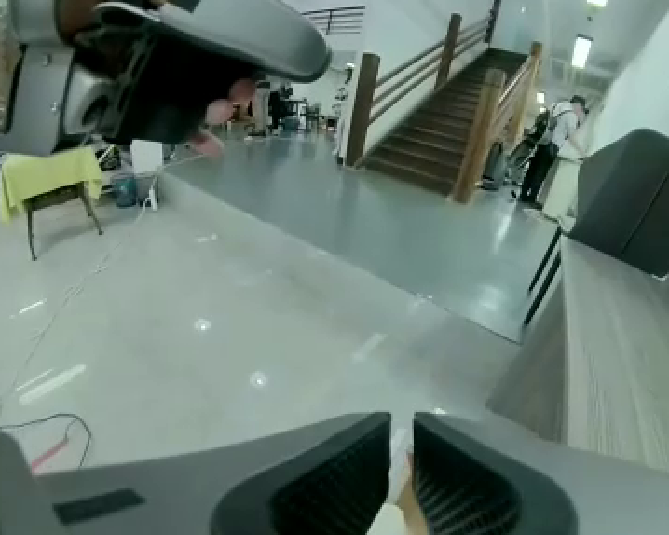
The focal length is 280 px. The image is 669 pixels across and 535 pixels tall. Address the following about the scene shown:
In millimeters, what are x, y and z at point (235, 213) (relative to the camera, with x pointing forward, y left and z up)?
(1708, 598, 323)

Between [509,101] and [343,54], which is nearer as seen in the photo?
[509,101]

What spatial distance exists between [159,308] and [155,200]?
143.3 centimetres

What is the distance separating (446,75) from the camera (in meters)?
3.549

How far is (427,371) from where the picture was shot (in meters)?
1.071

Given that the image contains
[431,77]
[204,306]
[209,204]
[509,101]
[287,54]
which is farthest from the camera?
[431,77]

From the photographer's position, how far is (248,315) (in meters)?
1.308

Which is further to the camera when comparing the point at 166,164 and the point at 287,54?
the point at 166,164

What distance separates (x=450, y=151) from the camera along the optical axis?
287.2cm

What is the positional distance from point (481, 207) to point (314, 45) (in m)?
2.752

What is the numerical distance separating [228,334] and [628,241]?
1.520 m

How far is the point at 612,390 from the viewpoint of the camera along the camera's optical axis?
0.190 meters

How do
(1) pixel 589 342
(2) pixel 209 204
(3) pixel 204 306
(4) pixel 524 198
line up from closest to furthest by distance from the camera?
(1) pixel 589 342 < (3) pixel 204 306 < (2) pixel 209 204 < (4) pixel 524 198

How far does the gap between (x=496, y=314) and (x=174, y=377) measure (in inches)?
50.36

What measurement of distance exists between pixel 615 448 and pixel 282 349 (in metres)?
1.125

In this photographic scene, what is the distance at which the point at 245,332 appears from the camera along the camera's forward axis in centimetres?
121.4

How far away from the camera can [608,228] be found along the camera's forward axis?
1.911 ft

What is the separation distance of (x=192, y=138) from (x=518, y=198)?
3.996 m

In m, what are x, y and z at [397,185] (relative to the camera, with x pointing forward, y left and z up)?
(2.640, -0.594, 0.807)

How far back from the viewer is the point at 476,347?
37.88 inches

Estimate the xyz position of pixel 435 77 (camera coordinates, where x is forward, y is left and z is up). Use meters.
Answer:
(3.567, -1.355, 2.868)

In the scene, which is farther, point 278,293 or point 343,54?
point 343,54

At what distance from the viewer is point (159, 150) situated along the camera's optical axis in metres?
2.386
